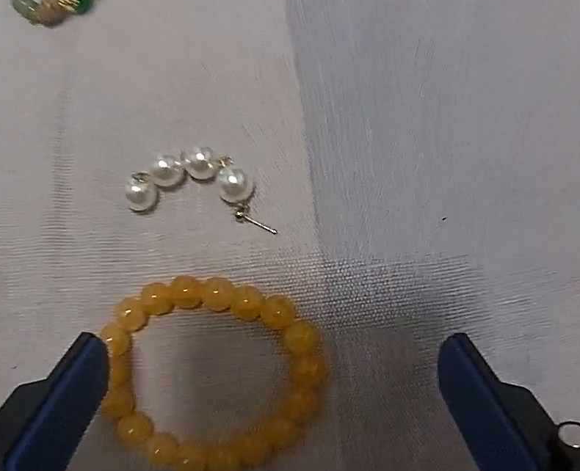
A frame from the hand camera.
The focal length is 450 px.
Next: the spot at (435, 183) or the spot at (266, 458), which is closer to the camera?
the spot at (266, 458)

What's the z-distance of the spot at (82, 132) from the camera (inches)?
5.8 inches

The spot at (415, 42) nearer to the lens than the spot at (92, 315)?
no

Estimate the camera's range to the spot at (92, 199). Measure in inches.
5.6 inches

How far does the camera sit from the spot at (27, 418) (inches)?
2.9 inches

